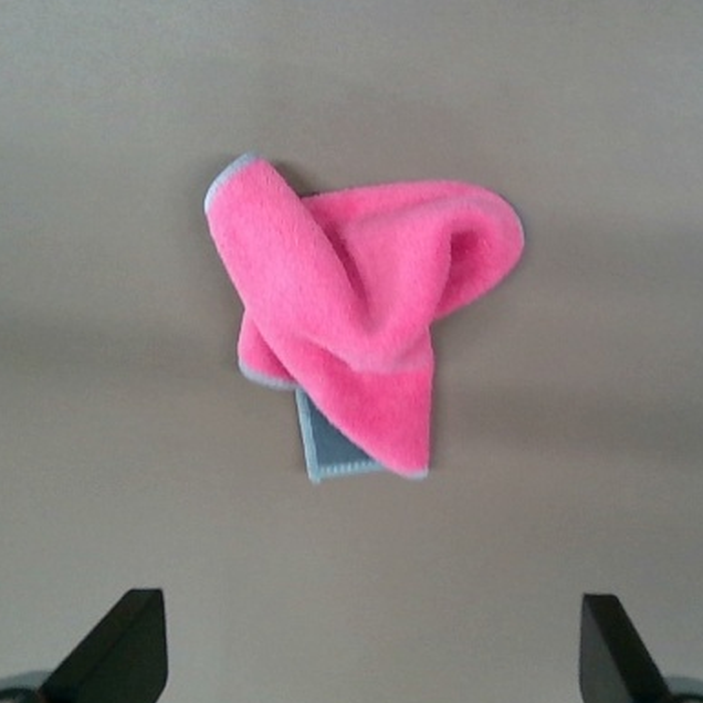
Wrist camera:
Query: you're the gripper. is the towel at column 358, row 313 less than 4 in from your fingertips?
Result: no
